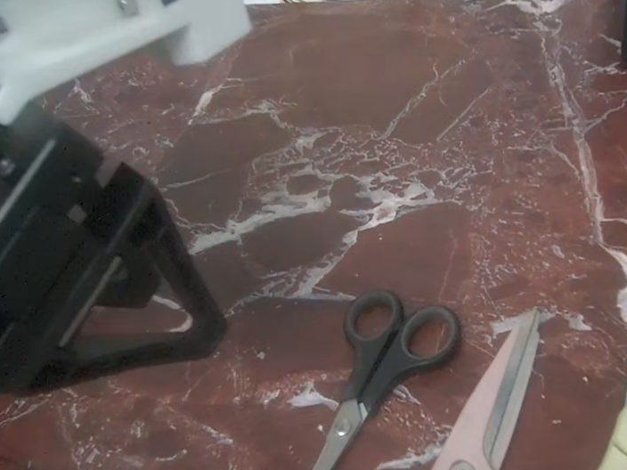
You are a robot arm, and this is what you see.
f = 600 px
Q1. In the actual world, the spot at (x=525, y=317) is how far from the spot at (x=488, y=180)?
Options: 0.20 m | 0.40 m | 0.05 m | 0.10 m
A1. 0.10 m

Q2. Let me know the depth of the spot at (x=293, y=289).
Options: 0.36 m | 0.55 m
A2. 0.36 m

Q3. does the camera sit more than 0.14 m from the spot at (x=309, y=373)
Options: No | Yes
A3. Yes

Q4. Which of the spot at (x=525, y=317) and the spot at (x=488, y=180) is at the front, depth-wise?
Options: the spot at (x=525, y=317) | the spot at (x=488, y=180)
A4. the spot at (x=525, y=317)

Q5. Does the spot at (x=427, y=453) fall at a range of less than 0.55 m from the camera?
Options: Yes | No
A5. Yes

Q6. Checking: how far is the spot at (x=324, y=438) from the spot at (x=427, y=453)?
Options: 0.02 m | 0.05 m | 0.01 m | 0.11 m
A6. 0.05 m

Q7. Identify whichever of the spot at (x=403, y=190) and the spot at (x=324, y=438) lies farther from the camera.
Options: the spot at (x=324, y=438) | the spot at (x=403, y=190)
A7. the spot at (x=403, y=190)

Q8. If you measured straight from the spot at (x=403, y=190) to the spot at (x=309, y=373) with a ruler, what would you get?
Options: 0.06 m | 0.14 m | 0.30 m
A8. 0.14 m

